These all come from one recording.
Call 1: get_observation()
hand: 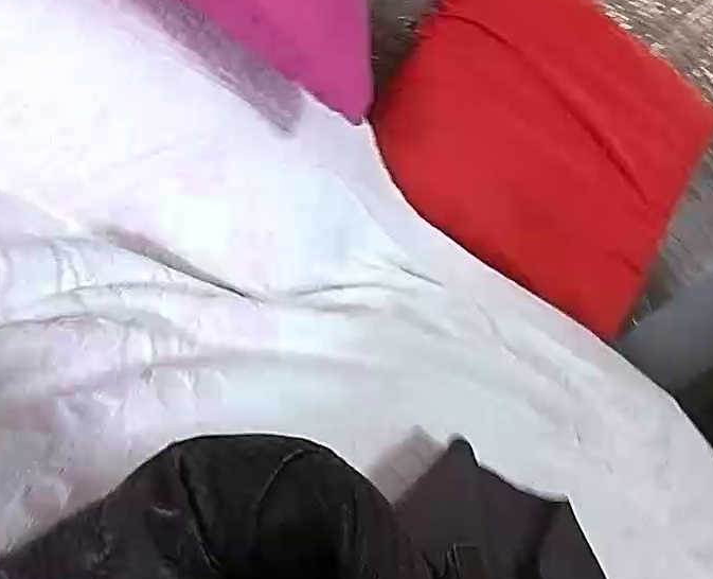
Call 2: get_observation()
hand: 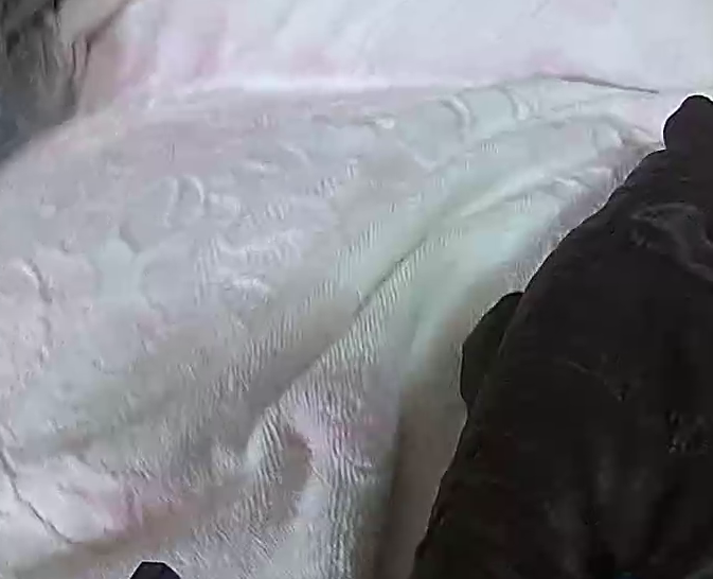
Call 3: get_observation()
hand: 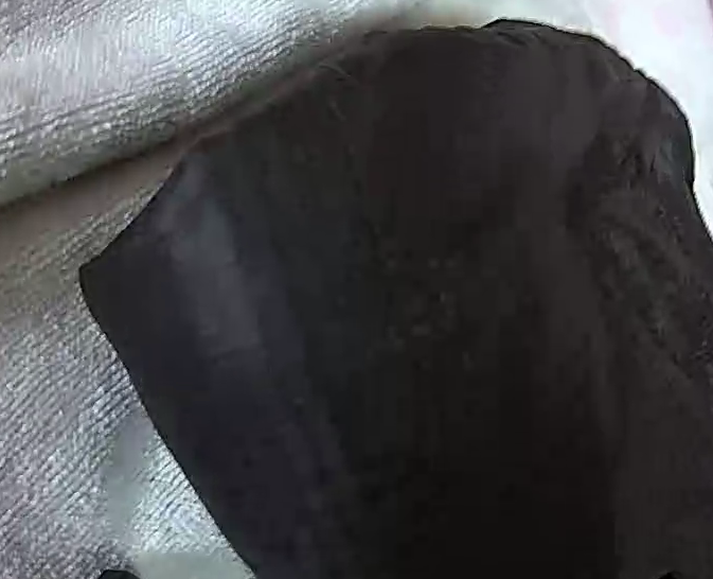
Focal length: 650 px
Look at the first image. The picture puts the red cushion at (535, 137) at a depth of 66.7 cm.
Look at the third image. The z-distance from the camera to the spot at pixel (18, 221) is 9.7 cm.
